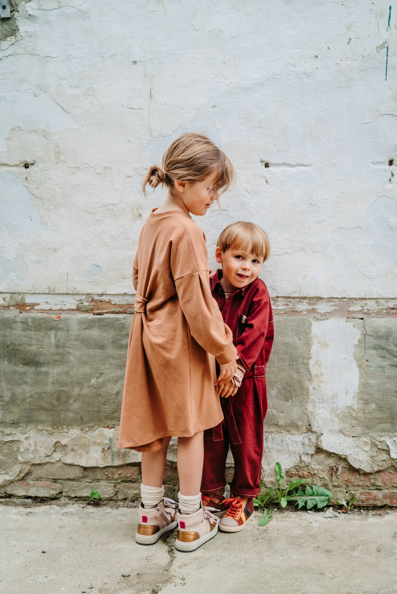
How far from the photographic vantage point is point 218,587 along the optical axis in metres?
1.72

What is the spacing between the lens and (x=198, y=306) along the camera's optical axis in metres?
1.82

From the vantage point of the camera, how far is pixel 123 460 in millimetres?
2422

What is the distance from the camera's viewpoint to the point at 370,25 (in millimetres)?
2195

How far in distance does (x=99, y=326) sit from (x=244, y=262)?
0.82m

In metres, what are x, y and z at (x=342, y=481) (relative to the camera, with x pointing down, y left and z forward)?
(0.93, -0.73, 2.38)

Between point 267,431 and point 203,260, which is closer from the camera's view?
point 203,260

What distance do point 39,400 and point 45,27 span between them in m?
1.86

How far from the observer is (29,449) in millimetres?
2451

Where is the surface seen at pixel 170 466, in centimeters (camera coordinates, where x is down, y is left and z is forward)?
(87, 14, 241)

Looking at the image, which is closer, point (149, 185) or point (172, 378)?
point (172, 378)

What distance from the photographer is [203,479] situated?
228 cm

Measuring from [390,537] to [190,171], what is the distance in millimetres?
1797

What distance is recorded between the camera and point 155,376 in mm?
1957

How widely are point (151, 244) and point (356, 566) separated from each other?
1.51 metres

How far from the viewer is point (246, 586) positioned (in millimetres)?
1726

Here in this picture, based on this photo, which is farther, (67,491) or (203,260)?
(67,491)

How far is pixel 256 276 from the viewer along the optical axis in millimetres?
2180

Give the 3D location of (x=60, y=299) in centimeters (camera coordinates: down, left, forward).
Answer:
(1, 71, 241)

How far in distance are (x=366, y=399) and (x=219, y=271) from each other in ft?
3.15

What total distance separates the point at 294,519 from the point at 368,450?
502 mm
